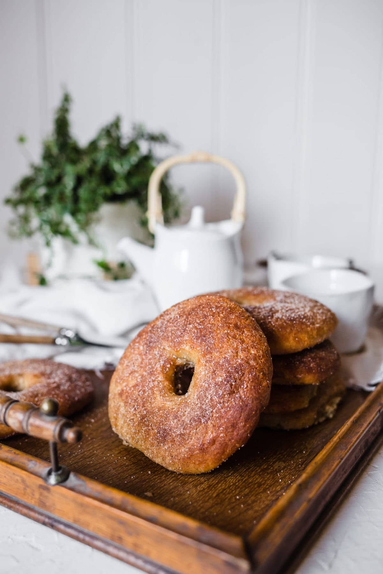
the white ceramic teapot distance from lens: 71.6 cm
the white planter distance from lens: 89.1 cm
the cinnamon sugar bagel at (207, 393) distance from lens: 50.1 cm
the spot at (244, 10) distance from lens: 97.2 cm
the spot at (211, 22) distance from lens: 100.6 cm
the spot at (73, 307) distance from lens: 76.3 cm
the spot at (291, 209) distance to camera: 101.4 cm
